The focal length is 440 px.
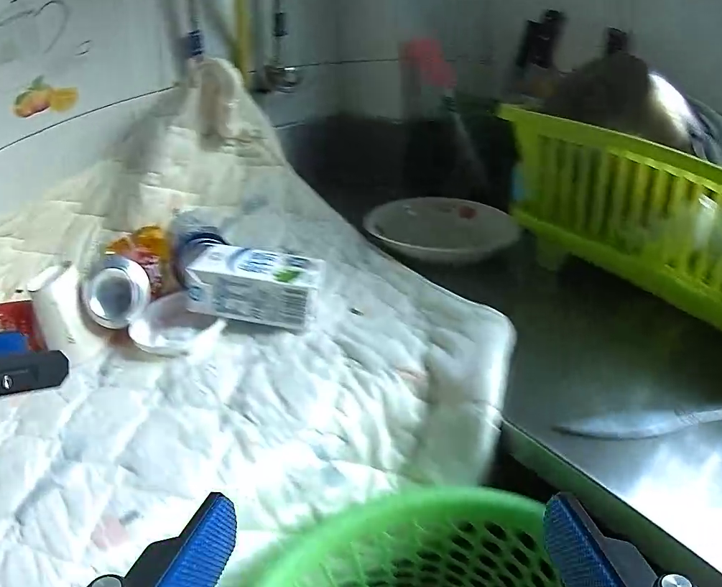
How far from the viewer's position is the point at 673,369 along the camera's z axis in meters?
0.32

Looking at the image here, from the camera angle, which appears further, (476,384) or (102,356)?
(102,356)

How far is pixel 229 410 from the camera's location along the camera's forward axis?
0.29 m

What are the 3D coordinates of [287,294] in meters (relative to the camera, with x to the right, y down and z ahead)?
(-0.058, 0.000, 0.349)

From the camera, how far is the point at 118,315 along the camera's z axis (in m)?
0.35

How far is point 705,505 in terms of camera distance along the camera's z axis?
0.654ft

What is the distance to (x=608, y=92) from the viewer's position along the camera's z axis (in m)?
0.37

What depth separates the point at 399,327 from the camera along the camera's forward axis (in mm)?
364

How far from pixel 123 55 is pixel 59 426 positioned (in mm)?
535

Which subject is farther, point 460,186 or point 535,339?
point 460,186

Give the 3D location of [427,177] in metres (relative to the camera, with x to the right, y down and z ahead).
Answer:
(0.109, -0.198, 0.725)

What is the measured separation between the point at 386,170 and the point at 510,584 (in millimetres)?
630

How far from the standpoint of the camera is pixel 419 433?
303 millimetres

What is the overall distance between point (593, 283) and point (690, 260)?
131 mm

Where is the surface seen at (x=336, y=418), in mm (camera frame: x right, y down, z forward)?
(-17, 83, 288)

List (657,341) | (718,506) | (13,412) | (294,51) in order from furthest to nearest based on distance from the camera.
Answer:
(294,51) → (657,341) → (13,412) → (718,506)

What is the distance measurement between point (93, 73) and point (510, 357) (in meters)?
0.67

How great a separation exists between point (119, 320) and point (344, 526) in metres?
0.26

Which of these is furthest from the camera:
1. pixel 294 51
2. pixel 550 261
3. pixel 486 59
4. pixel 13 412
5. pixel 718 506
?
pixel 486 59

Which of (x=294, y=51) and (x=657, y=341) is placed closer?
(x=657, y=341)

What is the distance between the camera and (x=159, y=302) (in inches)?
15.83

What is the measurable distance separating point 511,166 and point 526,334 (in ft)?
1.33

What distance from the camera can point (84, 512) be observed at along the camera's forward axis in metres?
0.22
